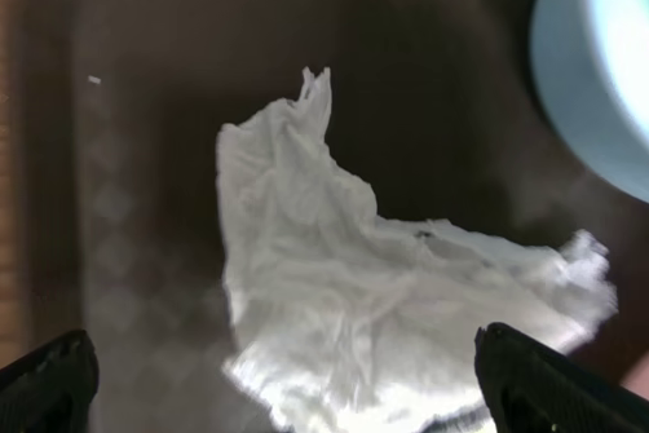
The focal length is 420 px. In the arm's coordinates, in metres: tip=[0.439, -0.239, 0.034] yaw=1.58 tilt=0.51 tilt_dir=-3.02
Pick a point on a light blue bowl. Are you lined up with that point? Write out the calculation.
Light blue bowl: pixel (596, 87)
Spot straight below the gripper: (281, 326)
Gap right in the image ≈ 0.069 m
Gap up in the image ≈ 0.058 m
Image right, in the arm's axes = (cos(yaw), sin(yaw)) = (cos(1.58), sin(1.58)) = (-0.009, 1.000)
Image up, in the arm's axes = (-sin(yaw), cos(yaw)) = (-1.000, -0.009)
Move = gap right × image right + gap up × image up = 0.069 × (-0.009, 1.000) + 0.058 × (-1.000, -0.009) = (-0.059, 0.068) m
Goal = tip + move = (0.439, -0.239) + (-0.059, 0.068) = (0.380, -0.171) m
Distance to move = √((-0.059)² + 0.068²) = 0.090 m
Lined up (within 0.02 m)? 0.090 ≥ 0.02, so no
